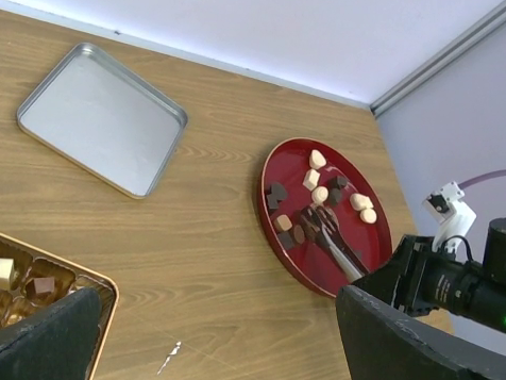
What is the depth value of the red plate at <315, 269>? Roughly 26.2 inches from the viewpoint.
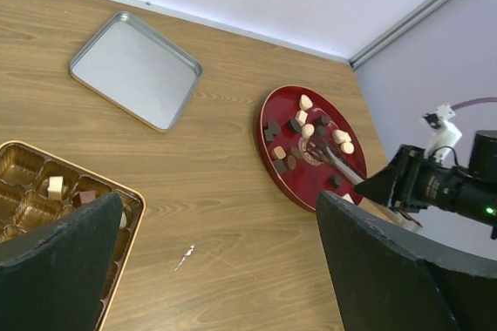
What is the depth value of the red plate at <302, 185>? Roughly 26.4 inches from the viewpoint.
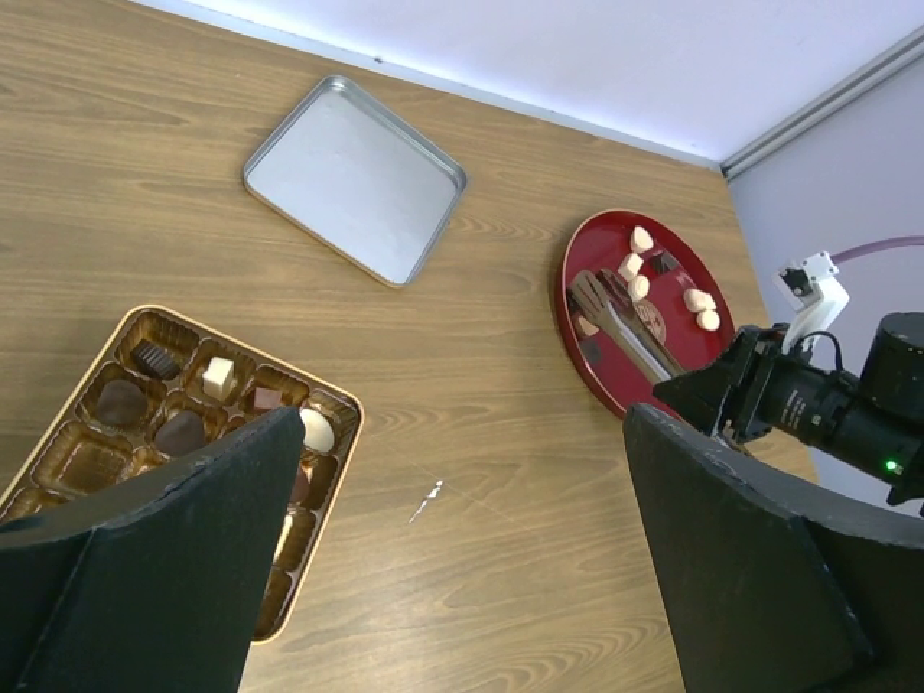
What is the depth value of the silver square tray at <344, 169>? Roughly 22.5 inches from the viewpoint.
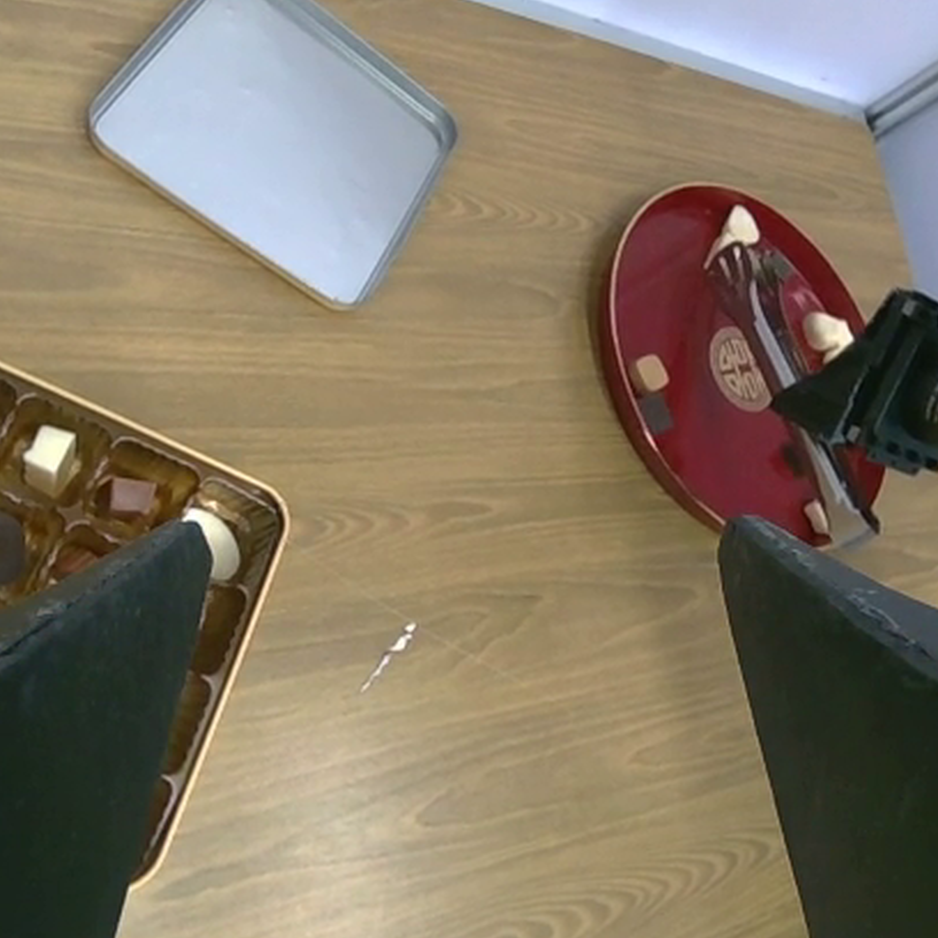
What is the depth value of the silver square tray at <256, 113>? Roughly 21.8 inches from the viewpoint.
